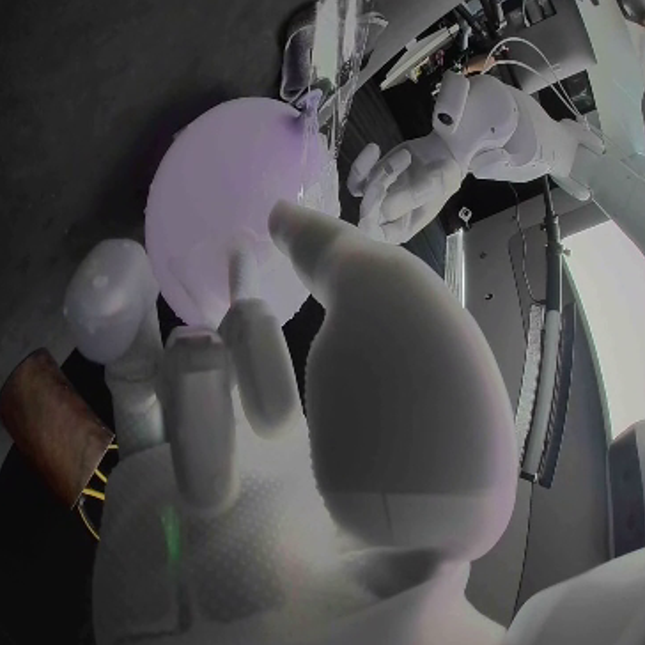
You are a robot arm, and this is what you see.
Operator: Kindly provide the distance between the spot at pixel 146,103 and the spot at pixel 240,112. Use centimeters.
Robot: 5.6 cm.
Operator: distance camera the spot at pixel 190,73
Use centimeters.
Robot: 9.6 cm.
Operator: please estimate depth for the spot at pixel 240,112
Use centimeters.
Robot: 11.5 cm.
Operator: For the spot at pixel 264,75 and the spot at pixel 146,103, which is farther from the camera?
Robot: The spot at pixel 264,75.
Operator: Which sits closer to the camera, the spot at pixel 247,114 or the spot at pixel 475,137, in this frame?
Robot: The spot at pixel 247,114.
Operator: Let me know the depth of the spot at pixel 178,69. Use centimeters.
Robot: 8.7 cm.
